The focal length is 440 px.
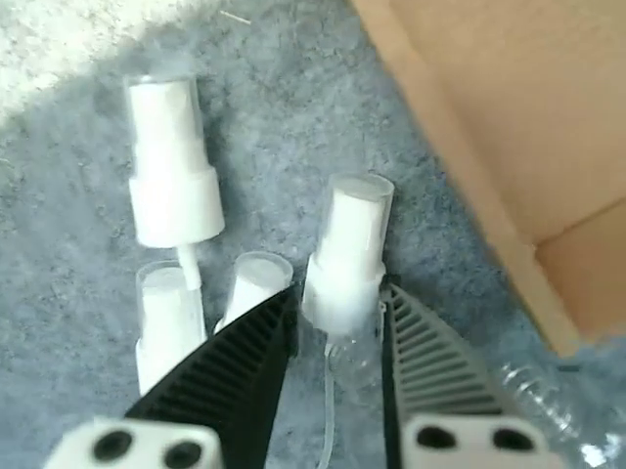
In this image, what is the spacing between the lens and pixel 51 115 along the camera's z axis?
0.121 meters

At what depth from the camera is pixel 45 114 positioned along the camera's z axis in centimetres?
12.1

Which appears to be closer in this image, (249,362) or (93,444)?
(93,444)

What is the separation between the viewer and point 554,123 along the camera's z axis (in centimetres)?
11.3

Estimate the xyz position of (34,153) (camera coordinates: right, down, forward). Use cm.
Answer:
(-7.9, -2.3, 12.6)

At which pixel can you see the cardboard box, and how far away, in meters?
(461, 147), 0.076 meters

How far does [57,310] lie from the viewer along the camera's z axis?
150mm

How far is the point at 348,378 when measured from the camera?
6.18 inches

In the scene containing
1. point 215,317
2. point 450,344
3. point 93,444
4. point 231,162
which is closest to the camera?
point 93,444

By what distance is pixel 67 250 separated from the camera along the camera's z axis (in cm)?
13.9

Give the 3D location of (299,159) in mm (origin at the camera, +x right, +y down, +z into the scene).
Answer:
(-4, -21, 123)

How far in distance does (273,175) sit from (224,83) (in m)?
0.027

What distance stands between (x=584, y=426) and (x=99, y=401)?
0.181 m

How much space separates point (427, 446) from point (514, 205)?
0.243 ft

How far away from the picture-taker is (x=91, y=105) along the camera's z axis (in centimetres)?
11.9

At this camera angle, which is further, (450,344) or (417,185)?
(417,185)

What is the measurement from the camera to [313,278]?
0.120 meters

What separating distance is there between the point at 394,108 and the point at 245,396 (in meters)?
0.079
